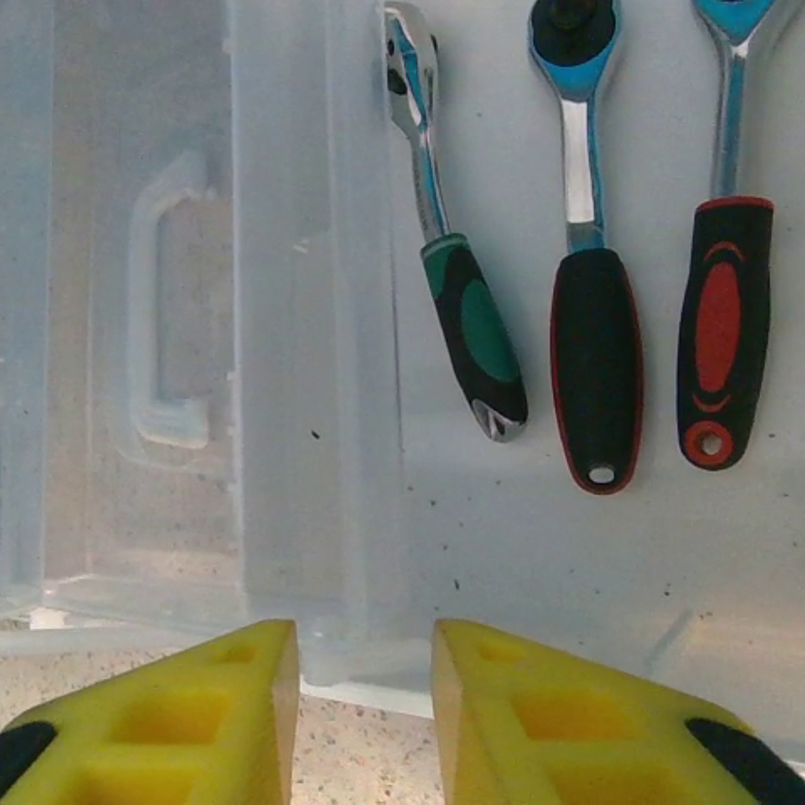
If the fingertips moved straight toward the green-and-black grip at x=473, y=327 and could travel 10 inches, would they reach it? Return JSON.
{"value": true}
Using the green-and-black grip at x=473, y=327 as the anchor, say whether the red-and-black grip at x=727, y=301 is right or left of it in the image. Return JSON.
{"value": "right"}
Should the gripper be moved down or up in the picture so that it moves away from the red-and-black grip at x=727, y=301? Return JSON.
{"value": "down"}
